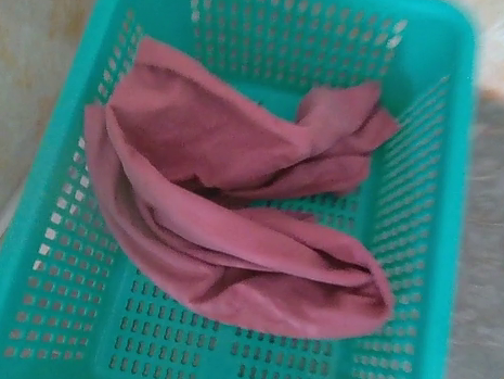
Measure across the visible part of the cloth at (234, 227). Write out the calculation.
True size ≈ 13.5 cm
Endpoints: (217, 319), (258, 105)
Size in the image = √((258 - 217)² + (319 - 105)²) = 218 px
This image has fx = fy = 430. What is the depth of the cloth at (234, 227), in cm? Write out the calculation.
Depth = focal length · true size / size in the image = 430 · 13.5 / 218 = 26.6 cm
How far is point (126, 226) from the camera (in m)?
0.27
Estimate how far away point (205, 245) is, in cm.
25.8
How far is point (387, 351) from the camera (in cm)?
27.9
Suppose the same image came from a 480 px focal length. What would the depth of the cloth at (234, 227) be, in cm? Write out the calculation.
Depth = focal length · true size / size in the image = 480 · 13.5 / 218 = 29.7 cm
